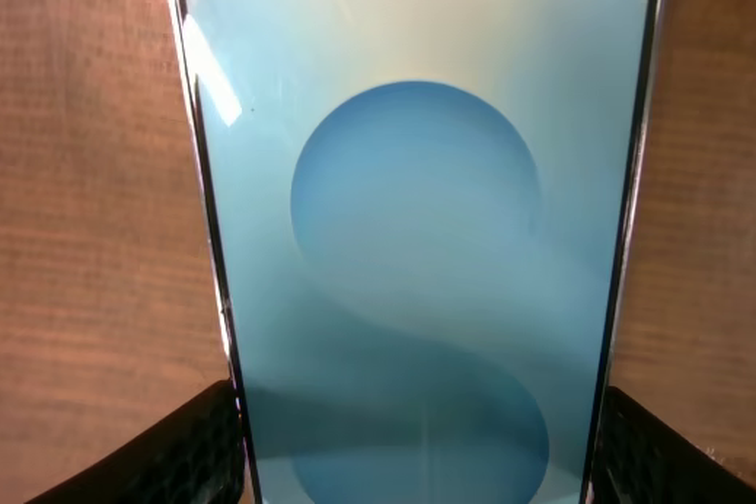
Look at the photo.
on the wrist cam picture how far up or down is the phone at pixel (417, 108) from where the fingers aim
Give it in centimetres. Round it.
6 up
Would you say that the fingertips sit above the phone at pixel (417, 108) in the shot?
no
